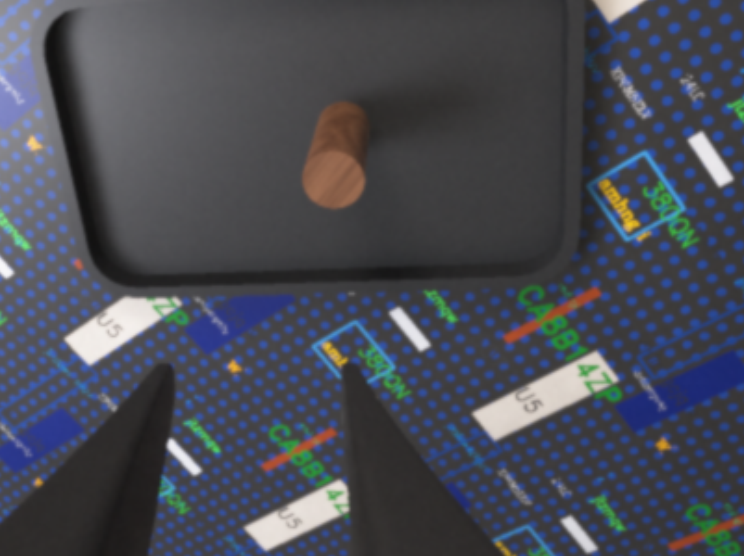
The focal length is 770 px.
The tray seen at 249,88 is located 9.2 inches from the end effector's fingertips.
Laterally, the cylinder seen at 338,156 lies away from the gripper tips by 1.0 inches right.
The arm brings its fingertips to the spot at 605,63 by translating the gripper 6.0 inches right, 1.0 inches up and 8.5 inches forward.
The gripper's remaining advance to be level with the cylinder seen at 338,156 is 6.3 inches.
